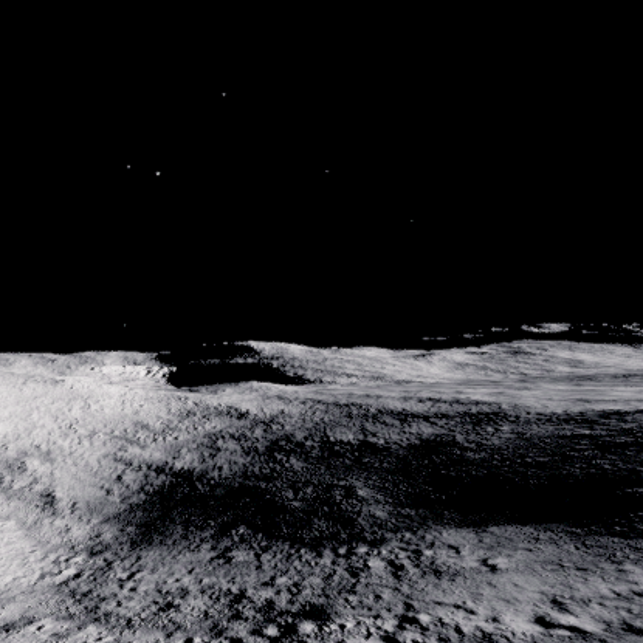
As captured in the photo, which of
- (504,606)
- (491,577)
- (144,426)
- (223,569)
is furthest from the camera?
(144,426)

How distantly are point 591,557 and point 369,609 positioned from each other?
10866 millimetres

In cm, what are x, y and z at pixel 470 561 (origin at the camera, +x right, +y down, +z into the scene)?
(765, 1253, 2459)

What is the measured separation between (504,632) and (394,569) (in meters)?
10.7

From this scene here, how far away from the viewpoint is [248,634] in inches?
710

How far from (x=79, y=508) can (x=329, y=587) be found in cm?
3719

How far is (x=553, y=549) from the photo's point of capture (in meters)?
24.5

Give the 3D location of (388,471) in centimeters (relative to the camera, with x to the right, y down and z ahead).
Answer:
(678, 1574, 4969)

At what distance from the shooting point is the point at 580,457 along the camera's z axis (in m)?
42.2

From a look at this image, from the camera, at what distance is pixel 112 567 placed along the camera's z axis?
33.4 metres

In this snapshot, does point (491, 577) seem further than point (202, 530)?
No

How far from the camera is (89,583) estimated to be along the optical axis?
29.7 m

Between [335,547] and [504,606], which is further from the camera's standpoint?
[335,547]

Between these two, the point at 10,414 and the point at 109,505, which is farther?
the point at 10,414

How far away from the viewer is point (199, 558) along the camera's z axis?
33.0 metres

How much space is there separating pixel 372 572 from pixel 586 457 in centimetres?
2585

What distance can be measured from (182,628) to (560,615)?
48.5ft

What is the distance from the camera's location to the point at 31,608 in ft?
80.6

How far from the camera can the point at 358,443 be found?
64590 millimetres

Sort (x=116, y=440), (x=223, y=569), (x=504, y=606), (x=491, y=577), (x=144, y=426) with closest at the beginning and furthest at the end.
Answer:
(x=504, y=606), (x=491, y=577), (x=223, y=569), (x=116, y=440), (x=144, y=426)

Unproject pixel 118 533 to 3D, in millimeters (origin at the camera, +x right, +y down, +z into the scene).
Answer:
(-18706, 19727, 43027)

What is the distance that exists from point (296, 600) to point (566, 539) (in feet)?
48.3

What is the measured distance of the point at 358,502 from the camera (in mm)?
41665
